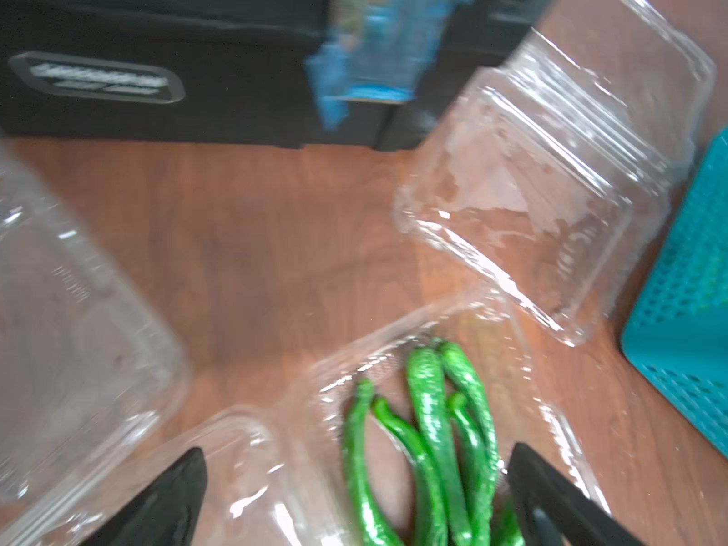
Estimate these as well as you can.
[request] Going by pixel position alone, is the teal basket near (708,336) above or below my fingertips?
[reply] above
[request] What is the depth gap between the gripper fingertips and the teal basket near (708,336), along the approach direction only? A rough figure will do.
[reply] 8 cm
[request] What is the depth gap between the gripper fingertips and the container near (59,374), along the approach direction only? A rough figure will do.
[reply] 6 cm
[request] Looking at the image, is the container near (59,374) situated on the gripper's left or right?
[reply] left
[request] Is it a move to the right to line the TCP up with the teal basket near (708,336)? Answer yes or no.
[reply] yes
